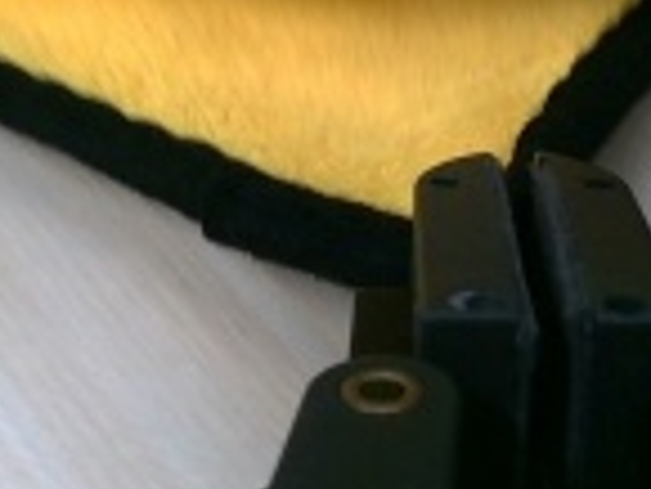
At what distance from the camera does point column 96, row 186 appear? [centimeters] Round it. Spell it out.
Sixteen centimetres

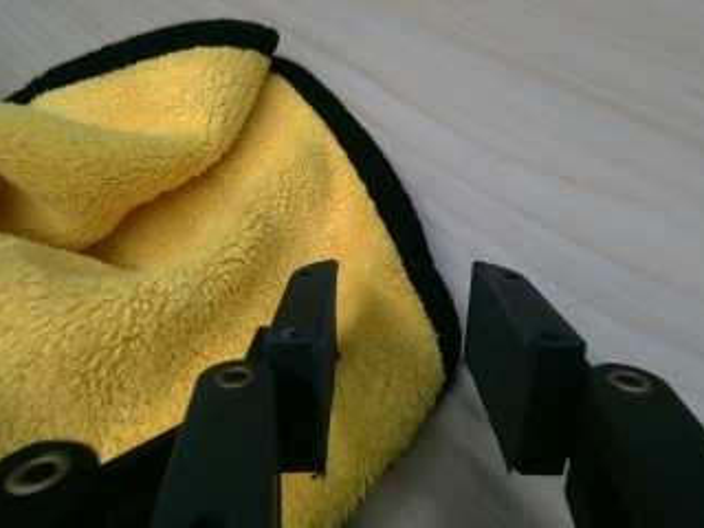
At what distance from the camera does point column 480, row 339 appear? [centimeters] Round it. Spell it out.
Nine centimetres

